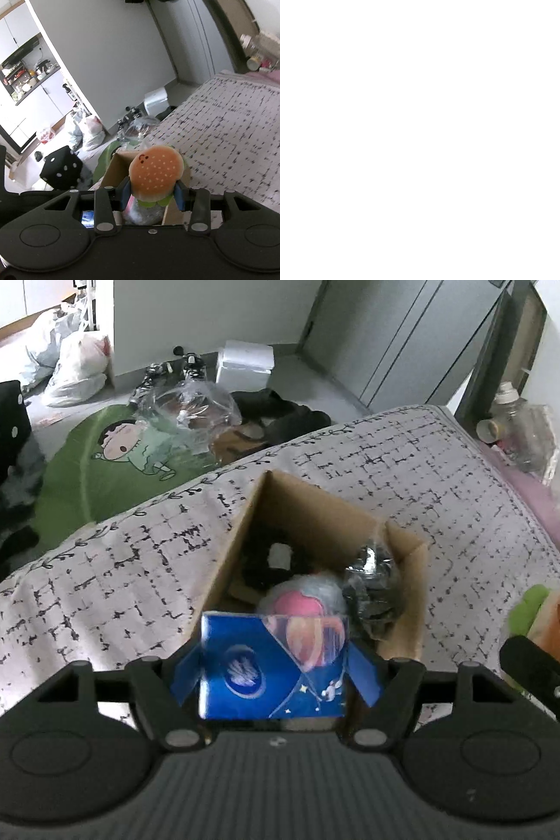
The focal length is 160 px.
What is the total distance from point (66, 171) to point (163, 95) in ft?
3.189

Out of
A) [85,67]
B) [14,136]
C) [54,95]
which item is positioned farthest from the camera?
[14,136]

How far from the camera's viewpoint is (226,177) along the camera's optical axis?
0.295 m

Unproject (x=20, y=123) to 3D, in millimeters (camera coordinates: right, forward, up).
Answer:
(-2133, 2265, 287)

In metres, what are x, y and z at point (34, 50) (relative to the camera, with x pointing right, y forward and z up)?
(-1.779, 1.931, 1.472)

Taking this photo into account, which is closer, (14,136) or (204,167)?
(204,167)

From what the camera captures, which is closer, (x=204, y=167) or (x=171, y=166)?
(x=171, y=166)

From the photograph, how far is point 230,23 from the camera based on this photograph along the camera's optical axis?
1.561ft

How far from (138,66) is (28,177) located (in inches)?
75.66

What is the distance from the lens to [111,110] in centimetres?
137.9

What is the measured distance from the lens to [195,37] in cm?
104.5

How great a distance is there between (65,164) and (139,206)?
1.012 m

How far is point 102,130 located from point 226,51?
3.977 ft

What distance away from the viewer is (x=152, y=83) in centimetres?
147.9

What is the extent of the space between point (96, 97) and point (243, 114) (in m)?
1.133

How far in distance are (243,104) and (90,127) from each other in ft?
3.876

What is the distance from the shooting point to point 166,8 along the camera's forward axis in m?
1.010

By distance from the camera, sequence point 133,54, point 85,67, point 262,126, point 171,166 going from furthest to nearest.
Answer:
point 133,54, point 85,67, point 262,126, point 171,166

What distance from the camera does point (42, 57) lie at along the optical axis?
2.039 m

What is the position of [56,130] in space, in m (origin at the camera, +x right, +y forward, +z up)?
(-1.271, 2.219, 0.147)

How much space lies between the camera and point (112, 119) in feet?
4.643

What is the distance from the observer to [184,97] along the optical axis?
139.6 centimetres

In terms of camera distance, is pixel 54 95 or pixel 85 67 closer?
pixel 85 67
